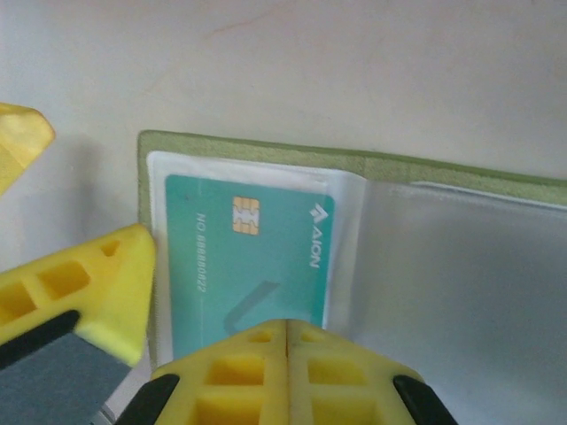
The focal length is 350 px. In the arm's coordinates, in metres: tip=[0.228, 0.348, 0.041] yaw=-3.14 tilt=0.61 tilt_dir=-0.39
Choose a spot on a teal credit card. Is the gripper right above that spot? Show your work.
Teal credit card: at (266, 266)
Spot straight below the gripper: (324, 303)
Error right in the image ≈ -0.015 m
Error up in the image ≈ 0.013 m
Image right, in the arm's axes = (cos(yaw), sin(yaw)) = (cos(-3.14), sin(-3.14)) = (-1.000, -0.002)
Image up, in the arm's axes = (-sin(yaw), cos(yaw)) = (0.002, -1.000)
Move = error right × image right + error up × image up = -0.015 × (-1.000, -0.002) + 0.013 × (0.002, -1.000) = (0.015, -0.013) m
New position = tip + move = (0.228, 0.348) + (0.015, -0.013) = (0.243, 0.335) m
Length of the move = √(0.015² + (-0.013)²) = 0.01985 m
Lined up (within 0.02 m)? 0.01985 < 0.02, so yes
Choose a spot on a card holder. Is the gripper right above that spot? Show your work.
Card holder: at (266, 150)
Spot straight below the gripper: (324, 303)
Error right in the image ≈ -0.022 m
Error up in the image ≈ 0.047 m
Image right, in the arm's axes = (cos(yaw), sin(yaw)) = (cos(-3.14), sin(-3.14)) = (-1.000, -0.002)
Image up, in the arm's axes = (-sin(yaw), cos(yaw)) = (0.002, -1.000)
Move = error right × image right + error up × image up = -0.022 × (-1.000, -0.002) + 0.047 × (0.002, -1.000) = (0.022, -0.047) m
New position = tip + move = (0.228, 0.348) + (0.022, -0.047) = (0.250, 0.301) m
Length of the move = √(0.022² + (-0.047)²) = 0.052 m
Lined up (within 0.02 m)? 0.052 ≥ 0.02, so no
